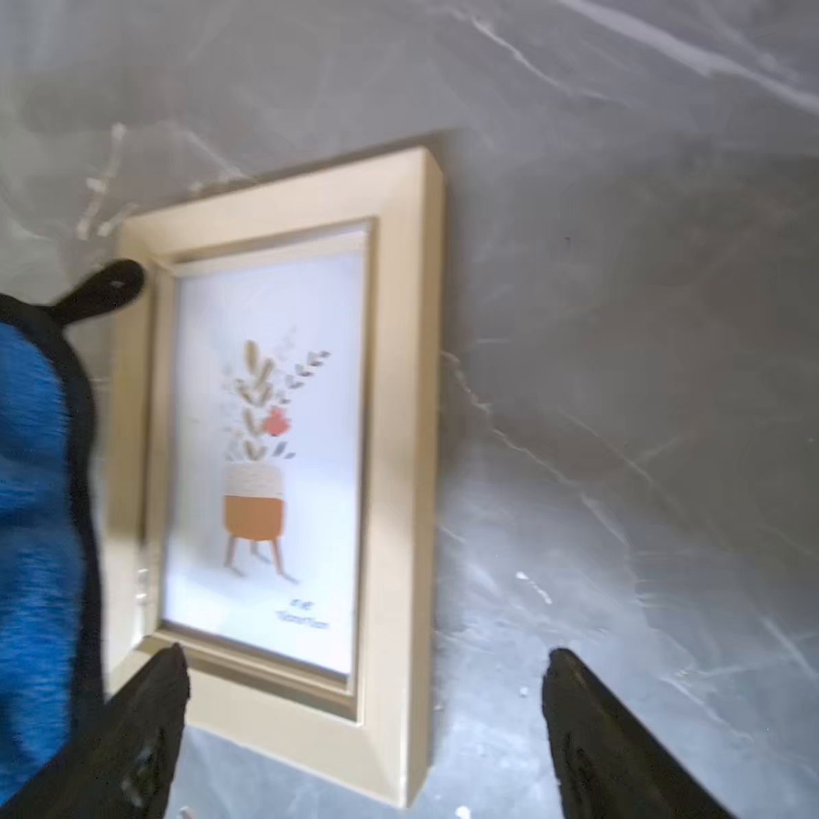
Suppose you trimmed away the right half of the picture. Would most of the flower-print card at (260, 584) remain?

yes

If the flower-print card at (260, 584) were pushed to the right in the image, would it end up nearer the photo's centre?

yes

